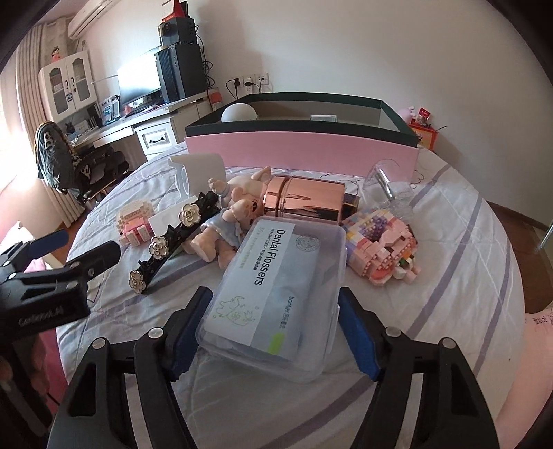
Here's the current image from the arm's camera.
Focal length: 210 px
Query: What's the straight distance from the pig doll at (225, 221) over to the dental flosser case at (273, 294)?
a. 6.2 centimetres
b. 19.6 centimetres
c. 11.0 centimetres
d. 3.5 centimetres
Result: a
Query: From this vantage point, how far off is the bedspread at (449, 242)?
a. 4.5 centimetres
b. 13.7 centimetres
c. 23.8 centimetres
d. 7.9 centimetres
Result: b
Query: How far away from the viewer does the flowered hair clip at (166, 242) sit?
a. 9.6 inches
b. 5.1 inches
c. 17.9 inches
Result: b
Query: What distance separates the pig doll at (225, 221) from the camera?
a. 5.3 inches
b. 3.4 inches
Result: a
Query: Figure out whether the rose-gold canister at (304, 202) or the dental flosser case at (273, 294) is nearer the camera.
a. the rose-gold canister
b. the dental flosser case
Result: b
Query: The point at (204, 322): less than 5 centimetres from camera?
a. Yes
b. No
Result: b
